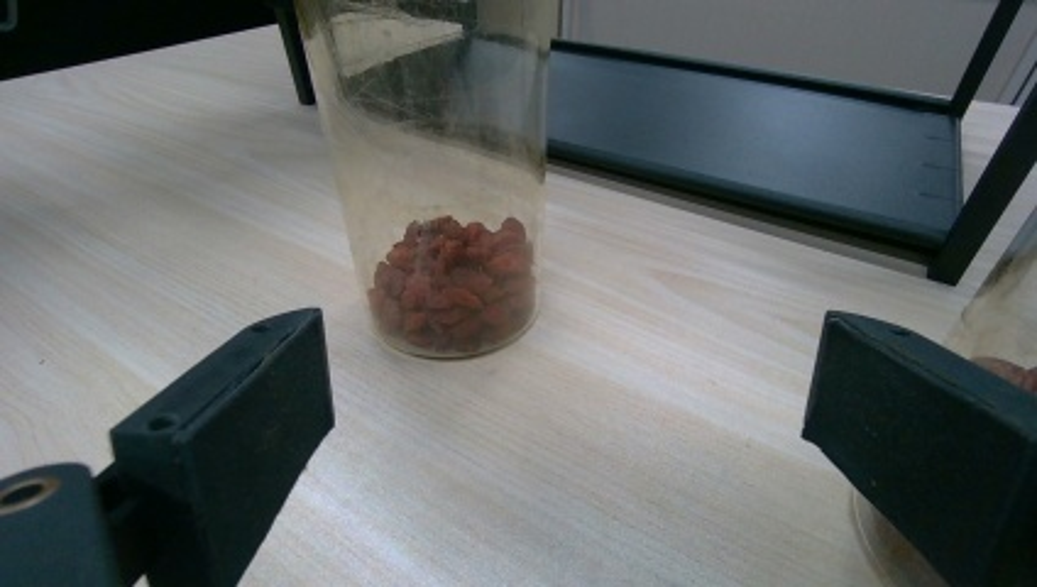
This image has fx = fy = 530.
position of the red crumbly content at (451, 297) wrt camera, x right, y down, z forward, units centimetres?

-2.1, 0.1, 16.5

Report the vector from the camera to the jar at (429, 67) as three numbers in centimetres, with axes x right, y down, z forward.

-2.1, -5.4, 12.7

